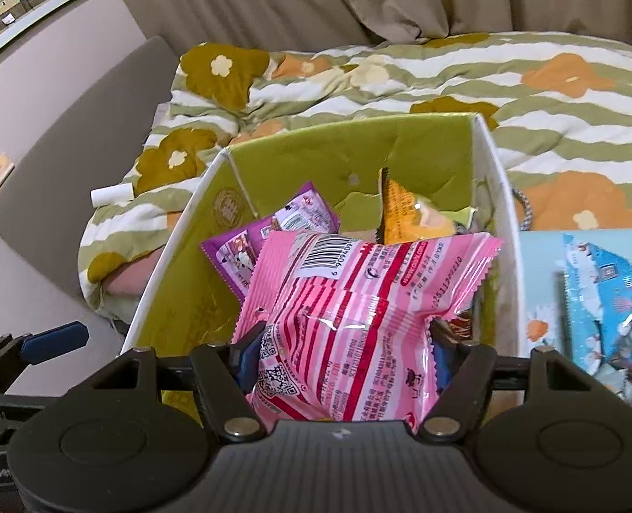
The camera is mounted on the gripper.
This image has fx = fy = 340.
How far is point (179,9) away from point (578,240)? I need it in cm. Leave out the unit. 159.9
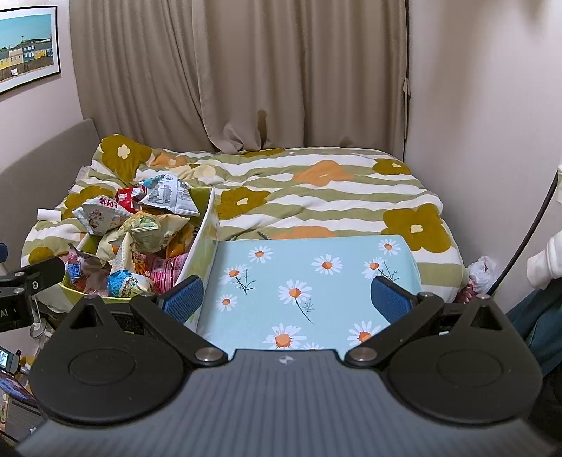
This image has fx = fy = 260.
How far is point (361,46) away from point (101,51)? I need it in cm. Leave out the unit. 162.7
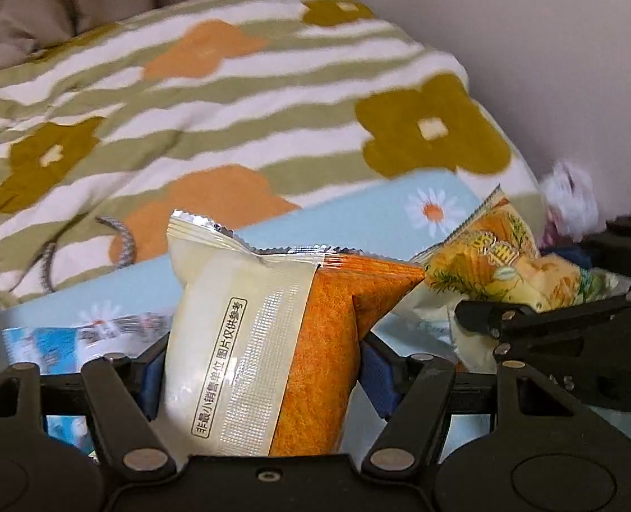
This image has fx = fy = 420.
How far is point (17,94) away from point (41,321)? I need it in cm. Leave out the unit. 81.6
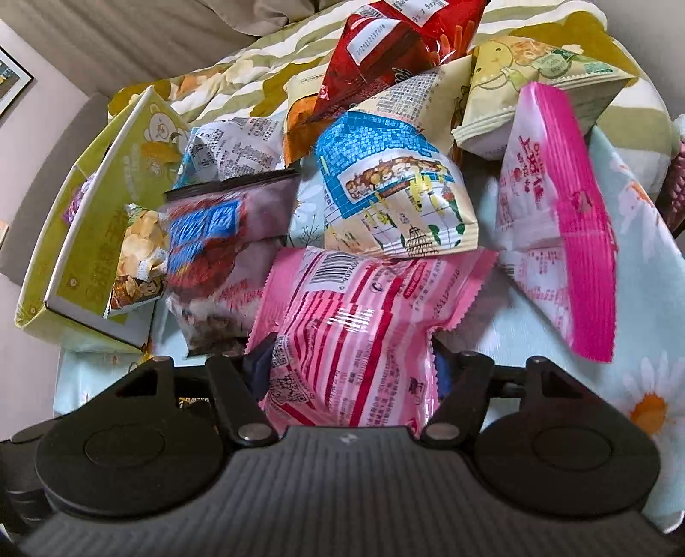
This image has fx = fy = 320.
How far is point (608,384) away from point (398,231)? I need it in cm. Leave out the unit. 12.2
